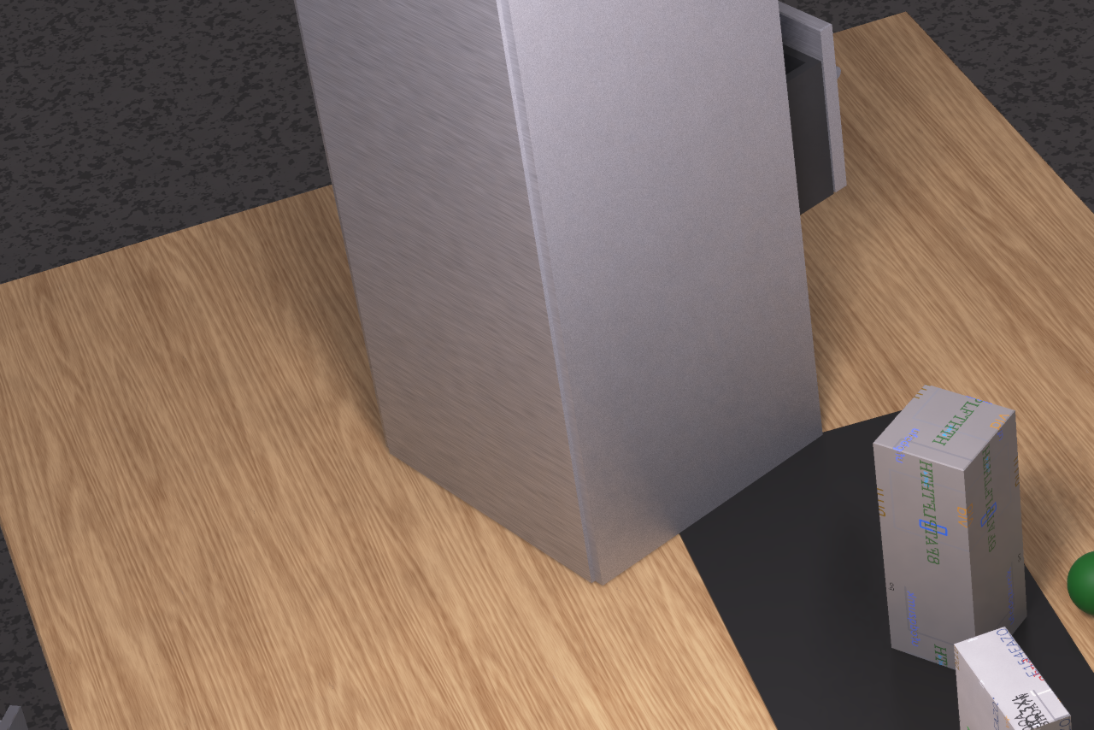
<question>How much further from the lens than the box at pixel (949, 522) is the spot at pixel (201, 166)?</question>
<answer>2.18 m</answer>
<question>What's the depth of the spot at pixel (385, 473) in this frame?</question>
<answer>2.51 m</answer>
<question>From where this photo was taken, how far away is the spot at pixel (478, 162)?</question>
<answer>2.19 m</answer>
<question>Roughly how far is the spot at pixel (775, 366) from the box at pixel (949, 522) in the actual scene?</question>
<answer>0.28 m</answer>
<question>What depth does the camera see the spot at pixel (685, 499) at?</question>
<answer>2.39 m</answer>
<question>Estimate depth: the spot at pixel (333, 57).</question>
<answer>2.28 m</answer>
